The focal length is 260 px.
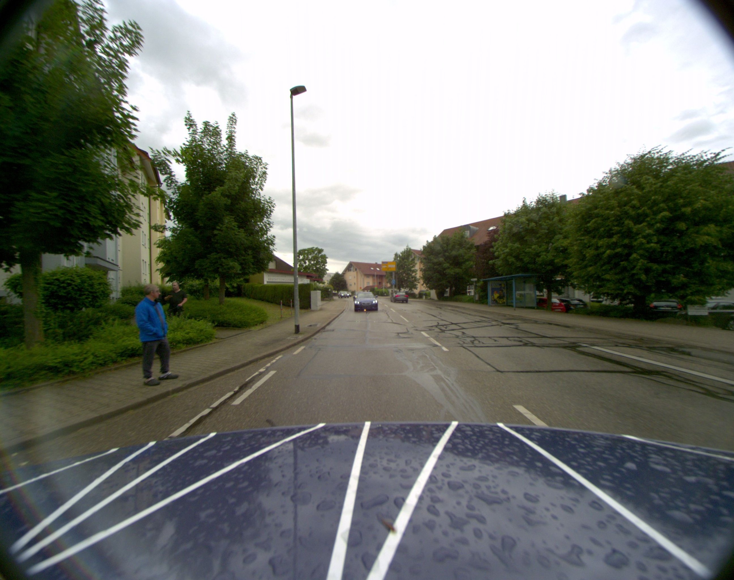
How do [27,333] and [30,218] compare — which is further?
[27,333]

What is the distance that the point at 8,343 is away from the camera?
6.50 metres

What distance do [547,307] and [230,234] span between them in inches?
800

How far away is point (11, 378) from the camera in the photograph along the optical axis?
13.1 ft

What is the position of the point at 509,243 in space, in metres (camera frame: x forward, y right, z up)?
(18.56, 10.17, 3.58)

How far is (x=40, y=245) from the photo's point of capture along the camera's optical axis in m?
4.68

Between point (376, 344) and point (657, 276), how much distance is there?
1139 cm

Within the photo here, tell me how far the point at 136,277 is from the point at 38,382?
994 inches

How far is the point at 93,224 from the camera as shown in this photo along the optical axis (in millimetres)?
4959

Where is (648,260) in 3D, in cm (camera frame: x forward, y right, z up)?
(1020, 1106, 129)

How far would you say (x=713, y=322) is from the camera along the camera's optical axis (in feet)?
34.3

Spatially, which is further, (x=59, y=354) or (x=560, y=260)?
(x=560, y=260)

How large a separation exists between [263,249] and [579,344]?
12411mm

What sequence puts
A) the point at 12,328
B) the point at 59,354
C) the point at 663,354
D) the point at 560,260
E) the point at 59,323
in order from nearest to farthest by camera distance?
the point at 59,354
the point at 12,328
the point at 59,323
the point at 663,354
the point at 560,260

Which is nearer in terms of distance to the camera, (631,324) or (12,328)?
(12,328)

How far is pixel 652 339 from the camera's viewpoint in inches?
349

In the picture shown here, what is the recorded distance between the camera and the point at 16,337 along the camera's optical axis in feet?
18.4

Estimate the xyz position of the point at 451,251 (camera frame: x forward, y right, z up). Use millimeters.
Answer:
(30929, 9938, 4964)

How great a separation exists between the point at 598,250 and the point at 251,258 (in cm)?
1548

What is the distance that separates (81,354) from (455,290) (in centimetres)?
3277

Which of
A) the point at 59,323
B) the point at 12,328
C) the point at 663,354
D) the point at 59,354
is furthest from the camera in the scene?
the point at 663,354

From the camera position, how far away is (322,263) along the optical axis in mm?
55750

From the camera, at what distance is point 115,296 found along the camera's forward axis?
27.0 ft
